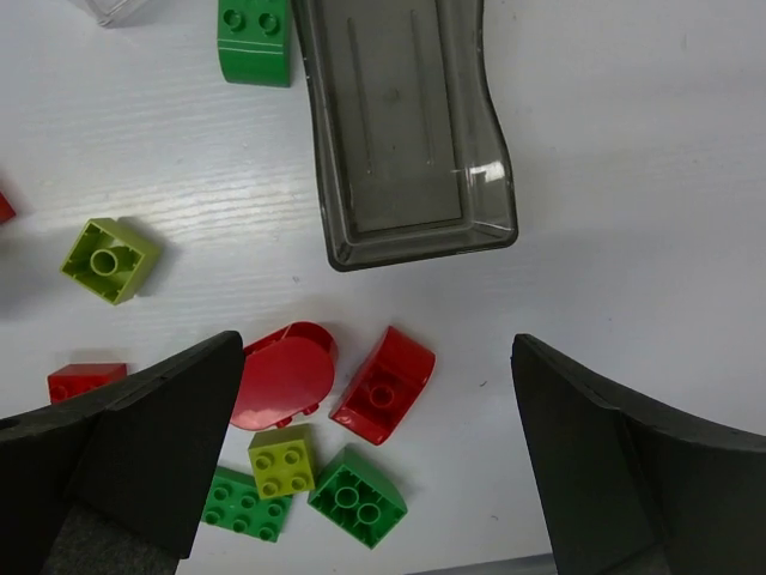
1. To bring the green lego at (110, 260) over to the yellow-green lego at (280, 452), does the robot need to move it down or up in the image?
down
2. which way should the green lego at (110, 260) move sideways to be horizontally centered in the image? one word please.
right
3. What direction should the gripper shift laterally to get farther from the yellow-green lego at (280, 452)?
right
